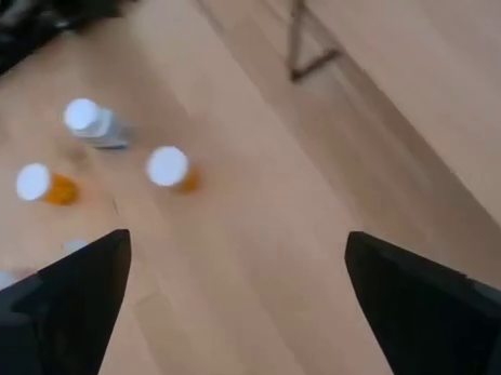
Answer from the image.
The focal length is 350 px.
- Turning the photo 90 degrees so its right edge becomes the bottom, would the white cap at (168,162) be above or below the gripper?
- Above
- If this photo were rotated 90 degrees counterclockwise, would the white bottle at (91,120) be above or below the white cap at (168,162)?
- Below
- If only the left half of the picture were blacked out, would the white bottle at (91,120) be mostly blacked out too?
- Yes
